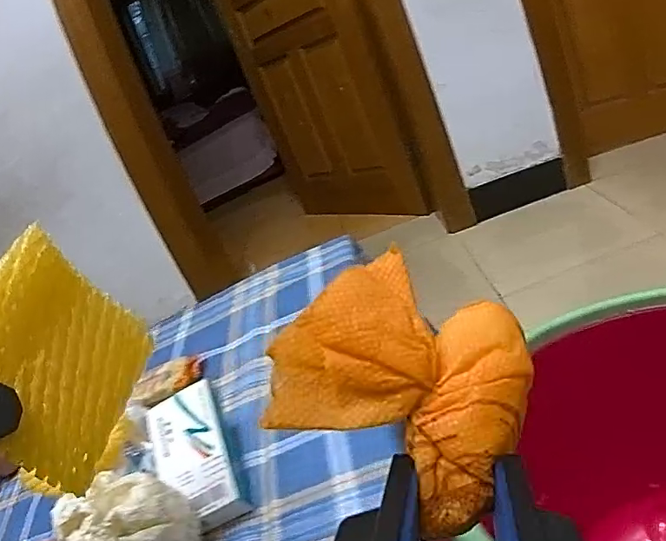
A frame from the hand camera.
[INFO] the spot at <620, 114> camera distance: 1.80 metres
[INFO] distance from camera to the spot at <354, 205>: 2.28 metres
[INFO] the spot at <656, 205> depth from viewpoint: 1.40 metres
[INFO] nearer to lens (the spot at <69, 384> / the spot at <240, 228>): The spot at <69, 384>
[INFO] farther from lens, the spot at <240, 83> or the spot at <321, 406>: The spot at <240, 83>
